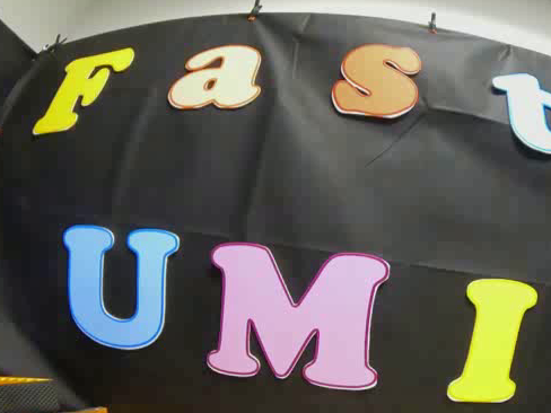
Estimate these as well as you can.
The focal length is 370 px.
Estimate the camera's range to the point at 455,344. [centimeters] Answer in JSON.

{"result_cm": 61.3}

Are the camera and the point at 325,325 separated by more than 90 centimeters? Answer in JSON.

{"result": false}

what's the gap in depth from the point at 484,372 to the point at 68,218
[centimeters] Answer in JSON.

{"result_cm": 25.6}

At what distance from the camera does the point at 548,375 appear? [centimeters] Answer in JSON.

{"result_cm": 54.6}

